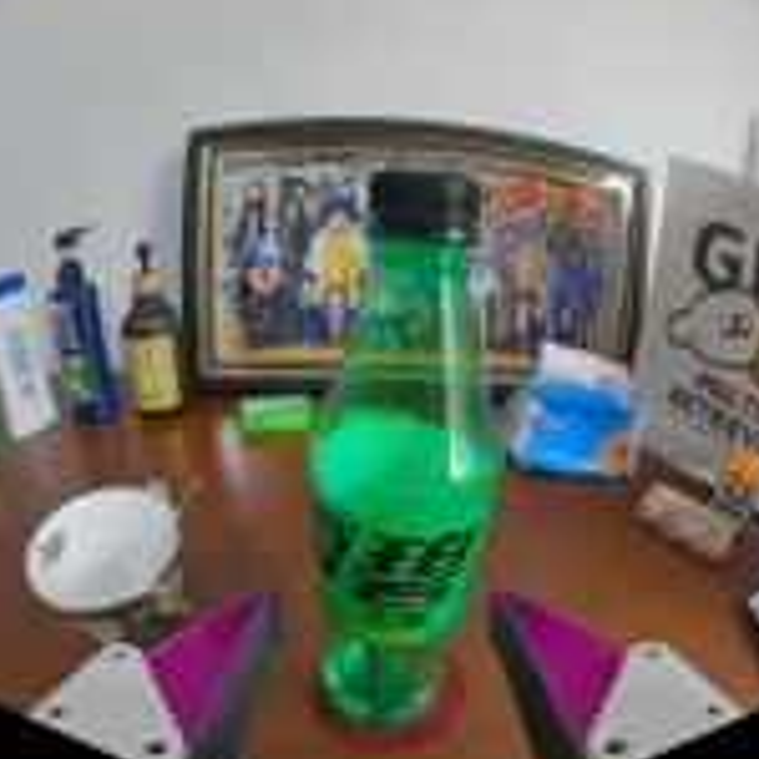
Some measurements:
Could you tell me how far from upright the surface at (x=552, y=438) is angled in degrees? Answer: 23
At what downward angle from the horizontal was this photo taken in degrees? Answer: 23
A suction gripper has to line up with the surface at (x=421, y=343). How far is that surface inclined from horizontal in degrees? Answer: 78
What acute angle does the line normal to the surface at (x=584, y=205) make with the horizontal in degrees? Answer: 8
